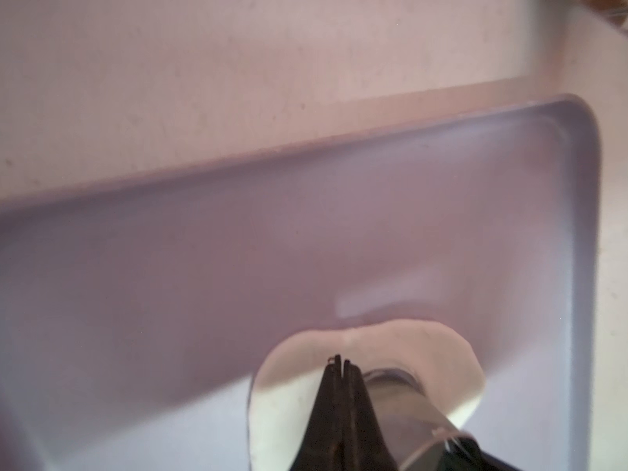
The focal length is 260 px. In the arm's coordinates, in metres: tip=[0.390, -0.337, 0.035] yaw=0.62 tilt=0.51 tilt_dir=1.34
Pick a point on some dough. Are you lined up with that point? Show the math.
Dough: pixel (430, 350)
Spot straight below the gripper: (322, 352)
Error right in the image ~ 0.056 m
Error up in the image ~ -0.011 m
Image right, in the arm's axes = (cos(yaw), sin(yaw)) = (cos(0.62), sin(0.62)) = (0.814, 0.581)
Image up, in the arm's axes = (-sin(yaw), cos(yaw)) = (-0.581, 0.814)
Move = error right * image right + error up * image up = 0.056 * (0.814, 0.581) + (-0.011) * (-0.581, 0.814) = (0.052, 0.024) m
New position = tip + move = (0.390, -0.337) + (0.052, 0.024) = (0.442, -0.313) m
Distance to move = sqrt(0.052**2 + 0.024**2) = 0.057 m
Lined up (within 0.02 m)? 0.057 >= 0.02, so no
